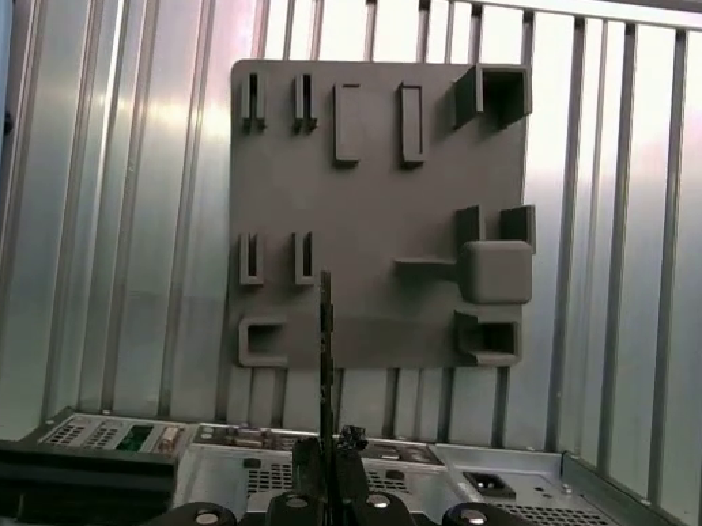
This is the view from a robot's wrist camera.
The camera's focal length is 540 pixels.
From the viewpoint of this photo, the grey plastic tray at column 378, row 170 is 38.1 cm away.
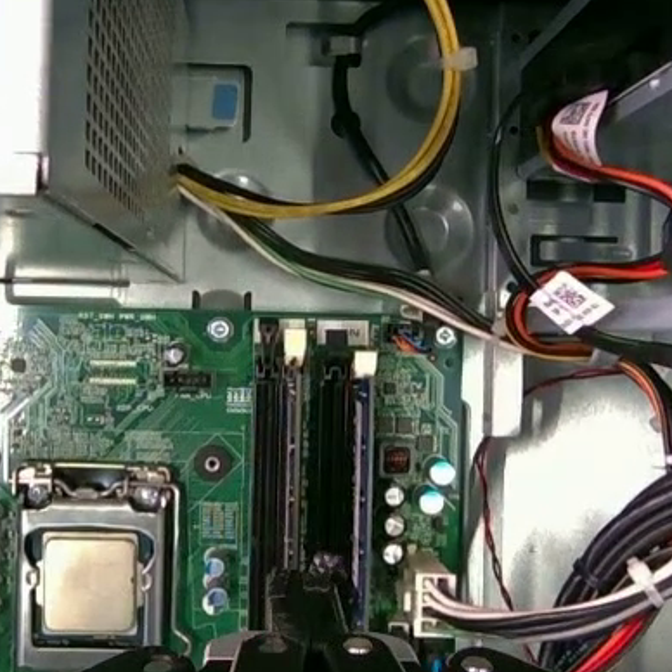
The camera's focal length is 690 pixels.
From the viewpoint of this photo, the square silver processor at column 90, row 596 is 21.6 cm away.
